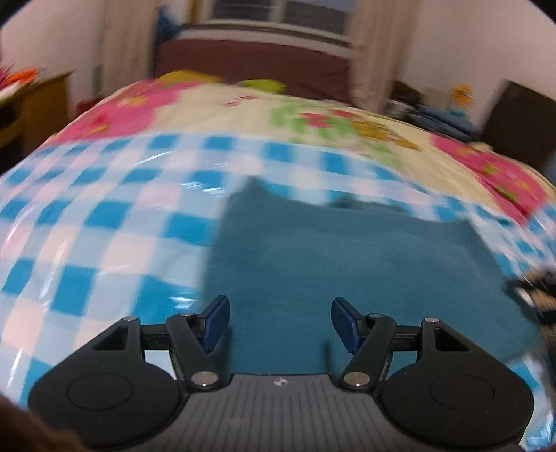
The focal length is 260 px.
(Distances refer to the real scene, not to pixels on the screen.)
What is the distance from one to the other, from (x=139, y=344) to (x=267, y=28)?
2267 mm

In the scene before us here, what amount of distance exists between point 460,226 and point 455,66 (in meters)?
1.890

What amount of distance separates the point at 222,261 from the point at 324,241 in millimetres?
129

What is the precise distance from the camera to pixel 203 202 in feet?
1.079

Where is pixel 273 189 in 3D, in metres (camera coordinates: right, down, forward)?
(-0.010, -0.081, 0.400)

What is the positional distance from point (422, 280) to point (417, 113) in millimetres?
1563

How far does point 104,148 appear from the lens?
0.412 m

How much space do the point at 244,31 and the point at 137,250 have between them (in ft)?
6.935

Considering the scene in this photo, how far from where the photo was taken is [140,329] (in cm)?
8.5

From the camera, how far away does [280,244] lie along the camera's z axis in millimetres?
286

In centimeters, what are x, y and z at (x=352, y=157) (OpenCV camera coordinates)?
(14.8, -17.1, 49.7)

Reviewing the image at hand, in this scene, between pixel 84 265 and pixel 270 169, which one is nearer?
pixel 84 265

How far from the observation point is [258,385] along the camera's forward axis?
0.059 meters

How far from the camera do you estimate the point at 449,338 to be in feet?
0.249

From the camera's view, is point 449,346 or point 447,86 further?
point 447,86

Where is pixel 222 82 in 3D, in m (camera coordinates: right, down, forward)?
(-0.423, -1.172, 1.625)

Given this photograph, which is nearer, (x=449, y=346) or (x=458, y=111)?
(x=449, y=346)

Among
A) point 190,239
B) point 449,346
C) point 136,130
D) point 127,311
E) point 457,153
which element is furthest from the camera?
point 457,153

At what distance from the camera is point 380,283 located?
26.6 centimetres

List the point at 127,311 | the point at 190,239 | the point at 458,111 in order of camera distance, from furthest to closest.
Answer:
the point at 458,111
the point at 190,239
the point at 127,311

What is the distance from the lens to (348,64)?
1609 mm

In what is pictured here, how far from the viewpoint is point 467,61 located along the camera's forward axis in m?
1.157

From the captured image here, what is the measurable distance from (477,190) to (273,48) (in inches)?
67.80
